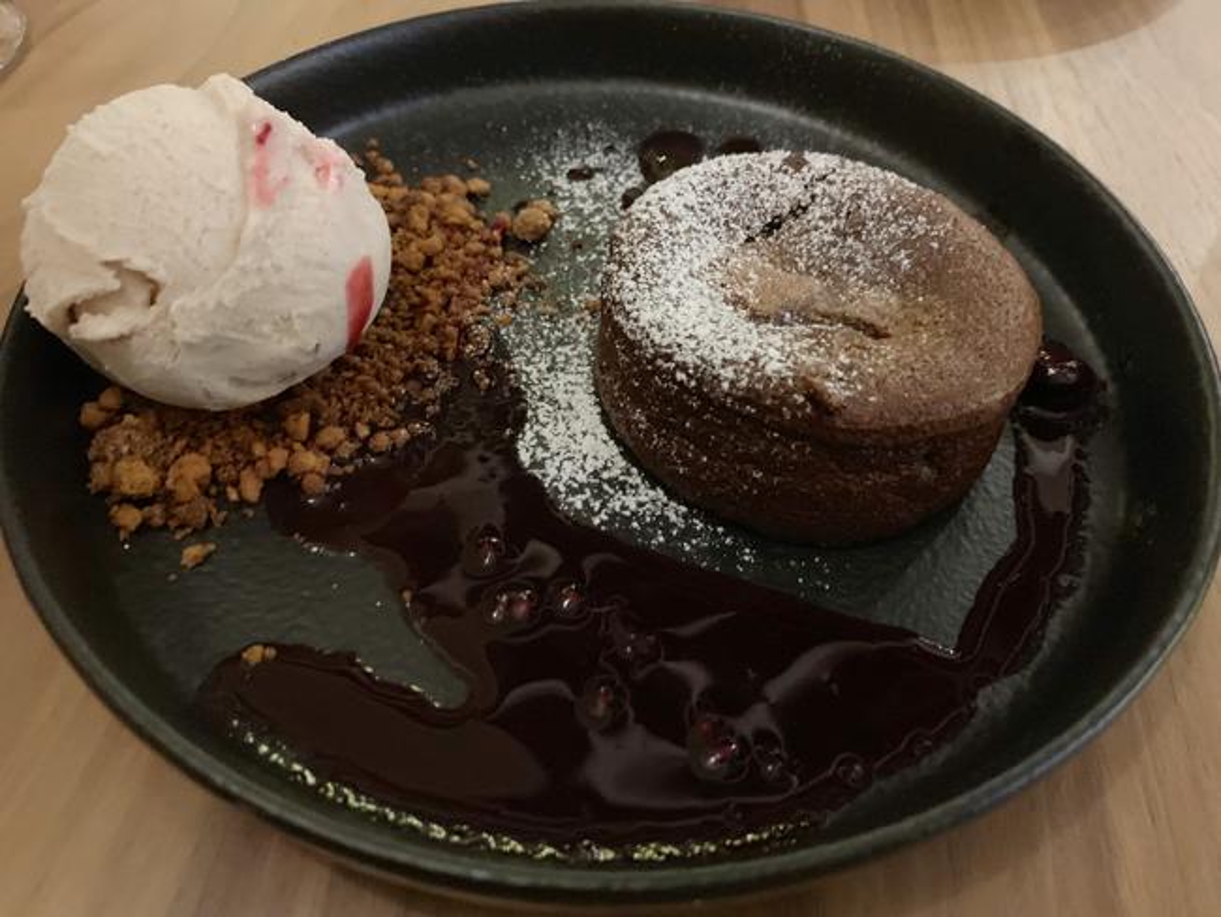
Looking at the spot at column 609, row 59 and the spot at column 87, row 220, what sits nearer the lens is the spot at column 87, row 220.
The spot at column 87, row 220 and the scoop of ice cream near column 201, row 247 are 2 cm apart.
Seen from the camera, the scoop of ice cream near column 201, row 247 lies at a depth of 25 cm.
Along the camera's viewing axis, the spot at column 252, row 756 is 24 cm out.
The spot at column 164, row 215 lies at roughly 25 cm from the camera.
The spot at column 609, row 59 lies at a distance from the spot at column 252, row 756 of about 17 cm.
